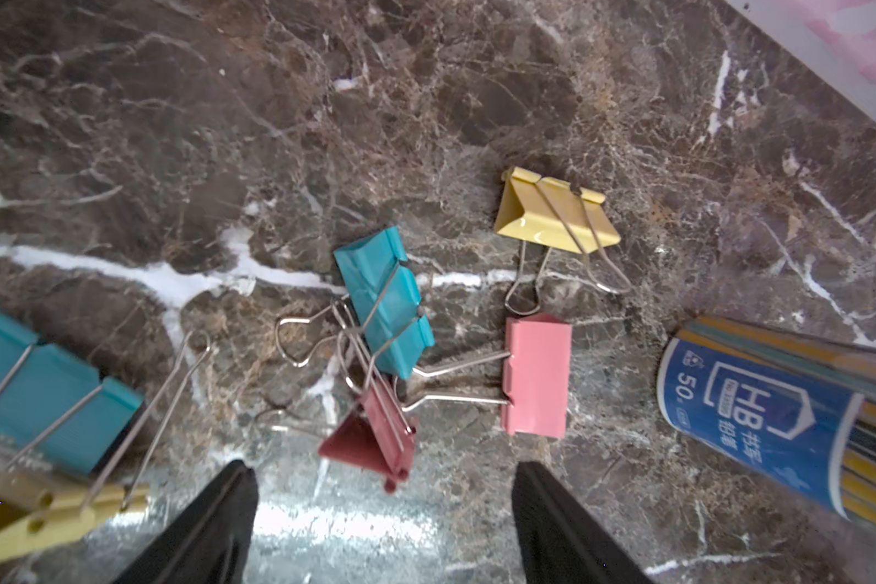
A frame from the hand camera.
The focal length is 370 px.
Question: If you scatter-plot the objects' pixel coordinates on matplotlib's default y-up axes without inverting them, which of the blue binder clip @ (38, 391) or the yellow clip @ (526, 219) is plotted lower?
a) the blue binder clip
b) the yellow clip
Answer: b

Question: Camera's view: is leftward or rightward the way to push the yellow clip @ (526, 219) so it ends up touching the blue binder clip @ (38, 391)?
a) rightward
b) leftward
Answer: b

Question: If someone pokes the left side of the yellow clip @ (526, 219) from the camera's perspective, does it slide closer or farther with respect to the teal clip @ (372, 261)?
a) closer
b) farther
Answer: b

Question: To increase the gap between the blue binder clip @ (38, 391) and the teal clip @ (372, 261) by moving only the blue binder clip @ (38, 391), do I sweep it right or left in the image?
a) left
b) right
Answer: a

